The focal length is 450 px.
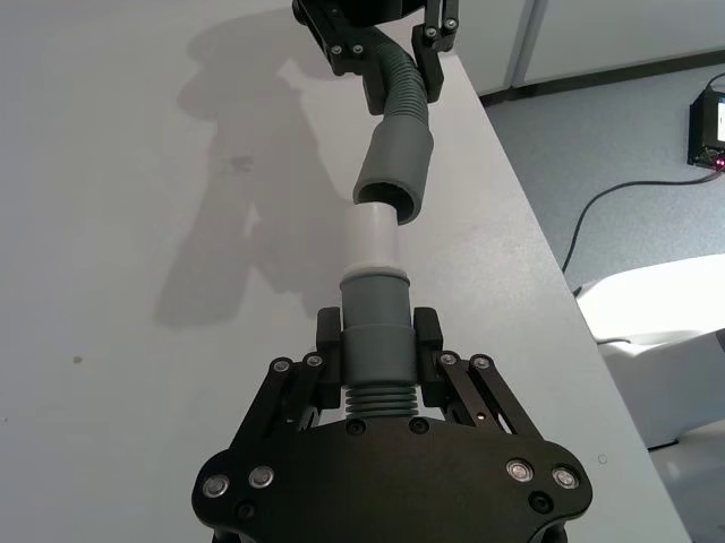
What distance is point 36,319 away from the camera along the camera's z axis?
0.277 m

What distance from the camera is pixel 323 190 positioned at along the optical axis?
1.171ft

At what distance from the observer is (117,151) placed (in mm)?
375

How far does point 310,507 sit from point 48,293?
283 mm

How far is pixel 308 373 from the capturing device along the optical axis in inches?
5.27

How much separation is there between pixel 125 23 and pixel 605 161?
1067 mm

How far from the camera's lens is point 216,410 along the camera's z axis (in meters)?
0.252

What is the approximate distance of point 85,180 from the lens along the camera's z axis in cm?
35.2

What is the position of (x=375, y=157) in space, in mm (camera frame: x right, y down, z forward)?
(6, -48, 183)

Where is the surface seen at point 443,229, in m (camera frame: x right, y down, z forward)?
(0.058, -0.031, 0.316)

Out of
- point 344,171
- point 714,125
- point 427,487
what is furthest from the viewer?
point 714,125

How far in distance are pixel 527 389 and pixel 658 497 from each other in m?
0.081

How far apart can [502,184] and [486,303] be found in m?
0.107

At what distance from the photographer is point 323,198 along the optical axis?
1.155 feet

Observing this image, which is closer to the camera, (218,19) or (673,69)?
(218,19)

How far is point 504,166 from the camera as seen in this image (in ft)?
1.156

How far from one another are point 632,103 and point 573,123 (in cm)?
22.2

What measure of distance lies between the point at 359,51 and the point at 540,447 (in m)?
0.187

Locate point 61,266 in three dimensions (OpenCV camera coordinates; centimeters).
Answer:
(-20.5, -0.5, 30.2)

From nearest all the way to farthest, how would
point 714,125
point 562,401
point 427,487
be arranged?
point 427,487 < point 562,401 < point 714,125

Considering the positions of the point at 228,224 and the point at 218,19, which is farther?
the point at 218,19

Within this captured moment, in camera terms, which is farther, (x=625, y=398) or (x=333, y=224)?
(x=625, y=398)

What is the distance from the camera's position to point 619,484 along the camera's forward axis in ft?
0.759
